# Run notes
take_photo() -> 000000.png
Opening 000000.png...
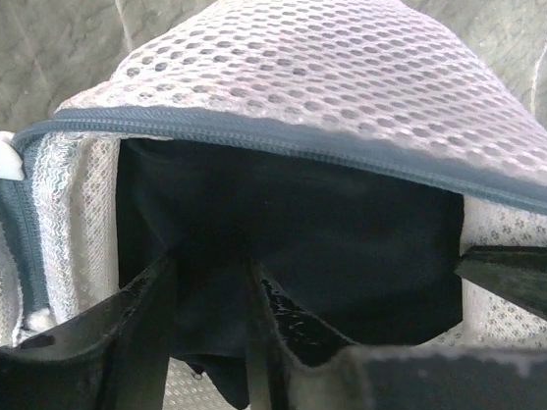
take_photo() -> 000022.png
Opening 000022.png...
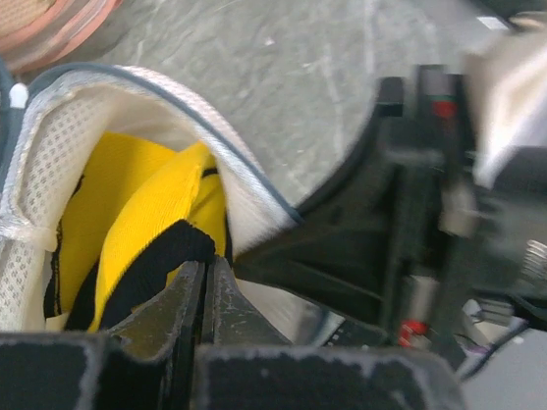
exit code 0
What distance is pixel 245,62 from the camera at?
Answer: 32.4 centimeters
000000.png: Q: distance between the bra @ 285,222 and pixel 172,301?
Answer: 4.6 centimeters
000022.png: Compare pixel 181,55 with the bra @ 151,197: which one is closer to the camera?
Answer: The bra @ 151,197
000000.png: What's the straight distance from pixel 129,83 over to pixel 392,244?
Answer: 10.2 centimeters
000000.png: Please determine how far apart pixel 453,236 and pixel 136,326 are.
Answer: 10.6 centimeters
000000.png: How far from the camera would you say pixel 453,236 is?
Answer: 14.4 centimeters
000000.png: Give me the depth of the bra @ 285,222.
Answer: 14.6 centimeters
